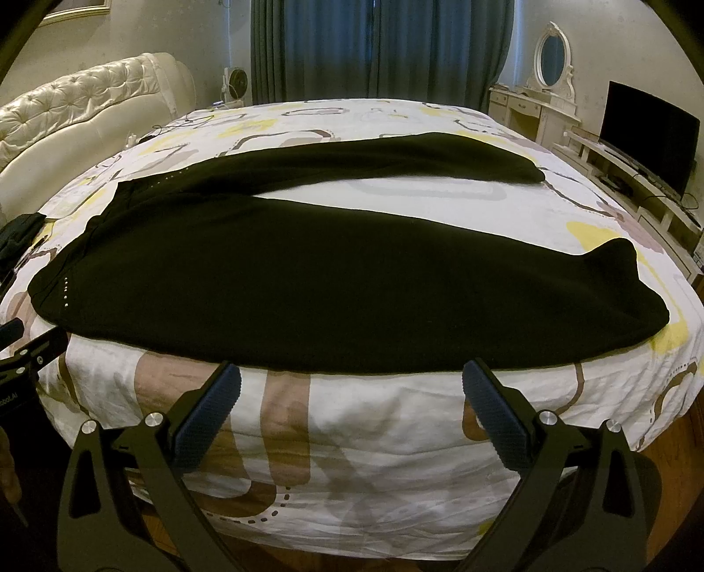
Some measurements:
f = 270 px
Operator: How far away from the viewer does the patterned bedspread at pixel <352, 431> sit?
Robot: about 12.6 centimetres
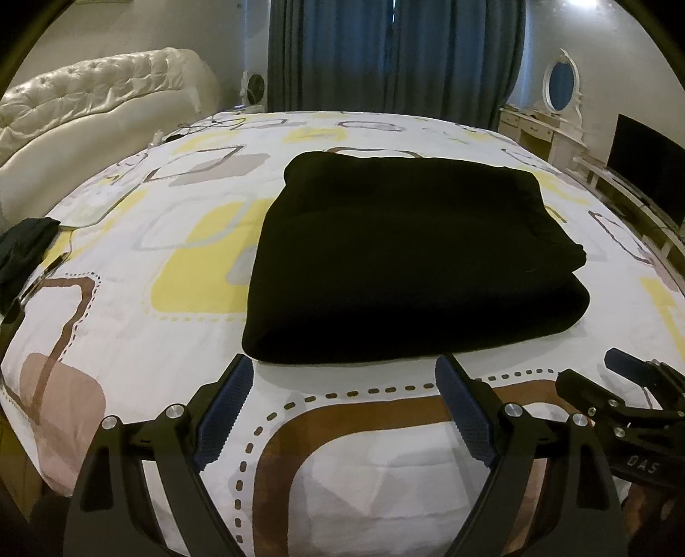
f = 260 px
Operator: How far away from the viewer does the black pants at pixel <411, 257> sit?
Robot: about 15.9 centimetres
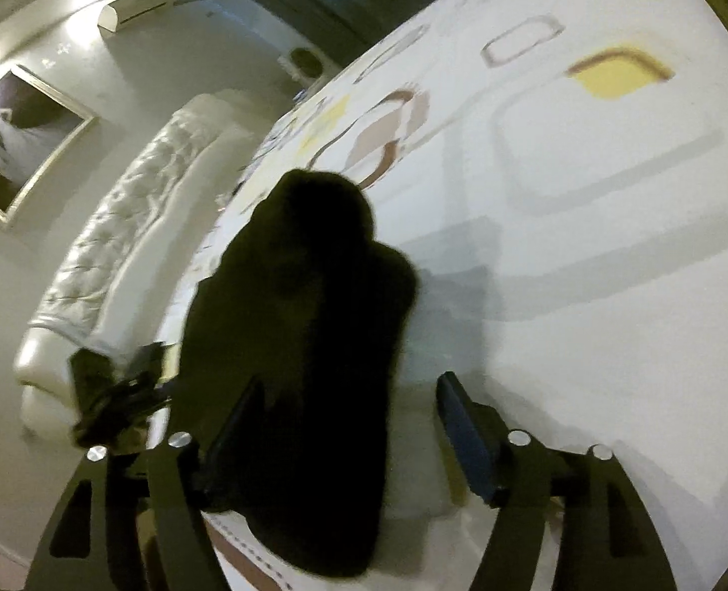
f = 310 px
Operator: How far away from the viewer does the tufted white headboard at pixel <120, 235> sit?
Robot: about 96.4 centimetres
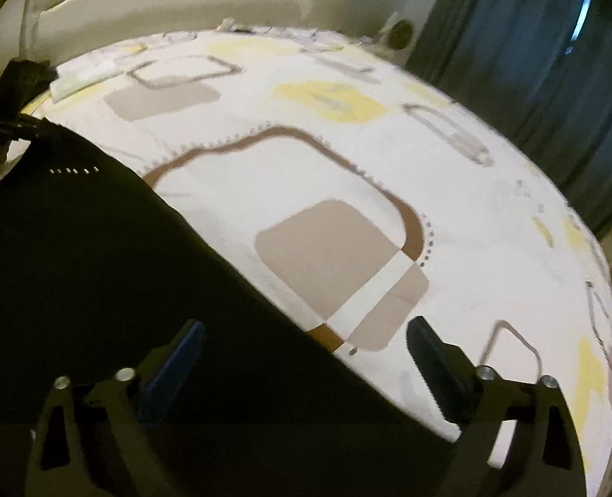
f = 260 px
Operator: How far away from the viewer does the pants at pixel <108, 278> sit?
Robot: about 15.3 centimetres
